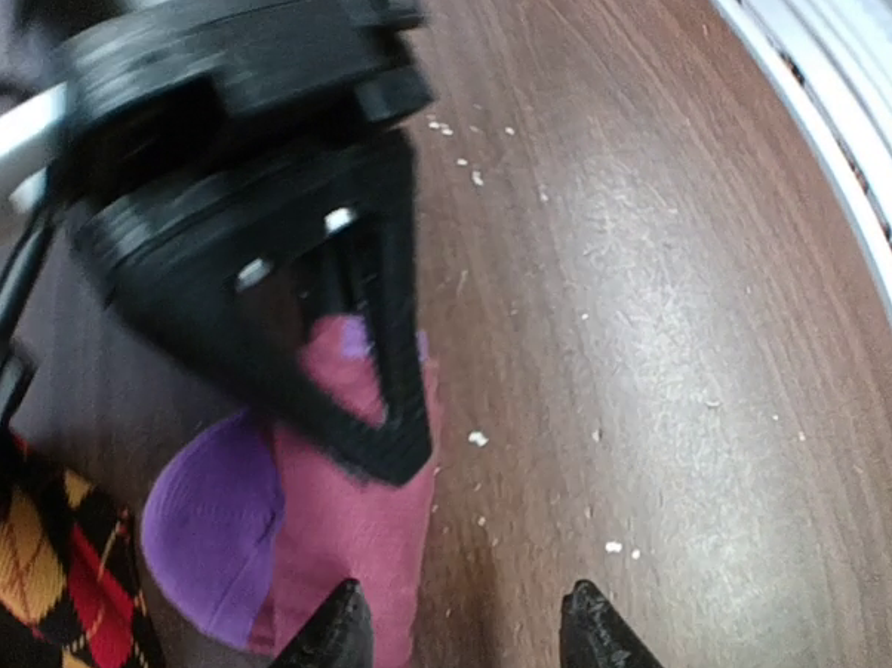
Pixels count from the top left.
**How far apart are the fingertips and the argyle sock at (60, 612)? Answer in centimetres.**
13 cm.

